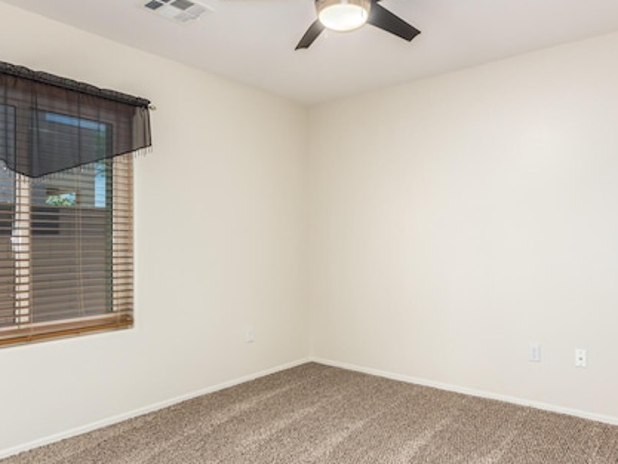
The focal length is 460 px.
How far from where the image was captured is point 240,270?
12.9 ft

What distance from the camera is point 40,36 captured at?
2929mm

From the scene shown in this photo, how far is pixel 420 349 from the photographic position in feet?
12.1

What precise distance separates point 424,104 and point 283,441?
2690 millimetres

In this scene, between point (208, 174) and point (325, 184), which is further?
point (325, 184)

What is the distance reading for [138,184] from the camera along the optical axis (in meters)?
3.32

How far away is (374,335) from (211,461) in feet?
6.21

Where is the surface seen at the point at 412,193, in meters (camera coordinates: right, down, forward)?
(0.87, -0.32, 3.75)

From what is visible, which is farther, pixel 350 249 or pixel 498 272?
pixel 350 249

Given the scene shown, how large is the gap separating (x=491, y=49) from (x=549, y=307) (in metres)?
1.82

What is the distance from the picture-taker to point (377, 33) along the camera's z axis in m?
2.91

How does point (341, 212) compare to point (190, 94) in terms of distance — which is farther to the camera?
point (341, 212)

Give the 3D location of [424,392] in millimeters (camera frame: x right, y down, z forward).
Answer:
(902, 1240, 3448)

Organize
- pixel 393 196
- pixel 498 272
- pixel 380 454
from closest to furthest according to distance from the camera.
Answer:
pixel 380 454 < pixel 498 272 < pixel 393 196

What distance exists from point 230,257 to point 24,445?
1771 mm

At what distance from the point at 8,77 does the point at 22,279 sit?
1.11m

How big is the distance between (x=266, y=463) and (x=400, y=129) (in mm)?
2702

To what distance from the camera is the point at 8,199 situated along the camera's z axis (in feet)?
9.16

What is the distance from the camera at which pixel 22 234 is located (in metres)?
2.83

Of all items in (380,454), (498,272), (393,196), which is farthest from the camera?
(393,196)

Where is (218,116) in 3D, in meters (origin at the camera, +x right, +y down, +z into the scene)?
(-0.69, -0.91, 3.81)

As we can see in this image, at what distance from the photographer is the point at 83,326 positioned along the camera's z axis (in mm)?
3109

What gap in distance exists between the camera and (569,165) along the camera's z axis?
292cm
